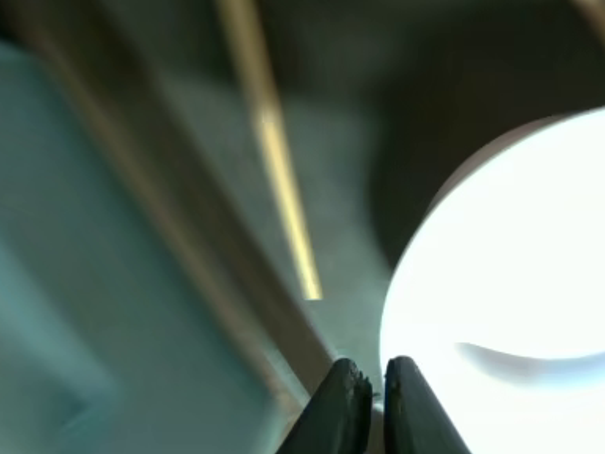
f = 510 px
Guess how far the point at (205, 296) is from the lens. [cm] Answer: 18.2
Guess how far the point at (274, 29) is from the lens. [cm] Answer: 14.6
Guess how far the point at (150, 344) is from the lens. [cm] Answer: 16.0
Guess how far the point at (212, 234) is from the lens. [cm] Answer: 17.3
